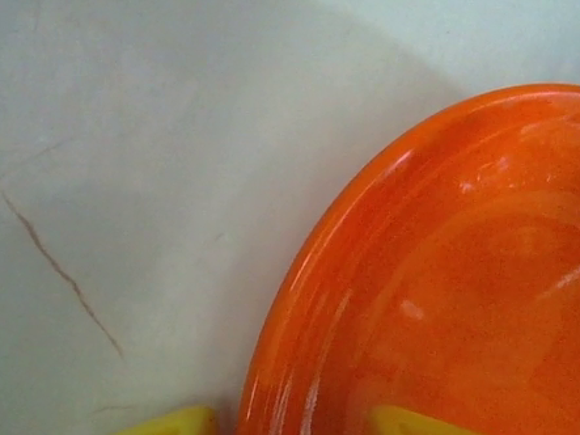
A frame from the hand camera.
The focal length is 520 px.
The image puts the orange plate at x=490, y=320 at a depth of 11 cm.
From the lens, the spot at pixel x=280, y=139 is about 10 cm away.
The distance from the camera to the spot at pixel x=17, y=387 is 8 cm.
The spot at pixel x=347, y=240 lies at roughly 9 cm from the camera.
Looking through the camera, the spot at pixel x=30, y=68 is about 9 cm away.
